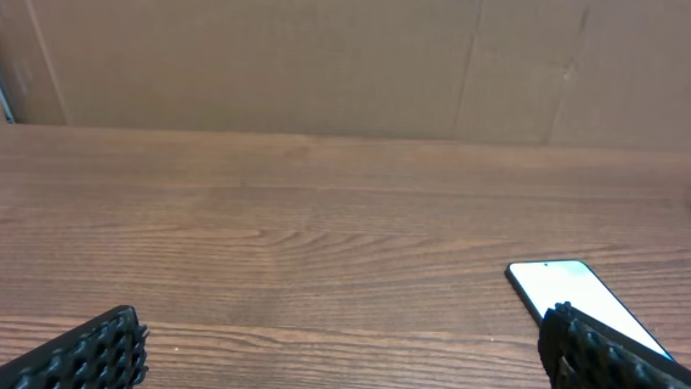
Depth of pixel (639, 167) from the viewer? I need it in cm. About 56.1 cm.
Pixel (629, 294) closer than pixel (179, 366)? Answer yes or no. no
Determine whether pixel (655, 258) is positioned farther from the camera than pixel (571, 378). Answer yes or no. yes
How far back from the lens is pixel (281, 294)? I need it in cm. 32.9 cm.
